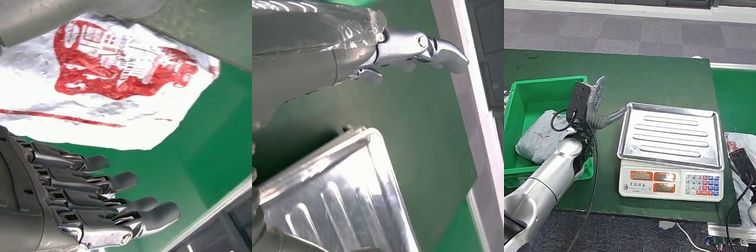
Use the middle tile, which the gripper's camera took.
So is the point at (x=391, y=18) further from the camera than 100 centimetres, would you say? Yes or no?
No
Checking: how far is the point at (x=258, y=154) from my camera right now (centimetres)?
Roughly 32.6 centimetres.
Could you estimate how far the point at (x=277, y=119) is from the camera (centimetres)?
I'd estimate 34.6 centimetres.
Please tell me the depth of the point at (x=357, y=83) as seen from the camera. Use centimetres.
Close to 44.4 centimetres.
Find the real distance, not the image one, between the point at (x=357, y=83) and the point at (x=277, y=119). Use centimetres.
I get 16.1 centimetres.
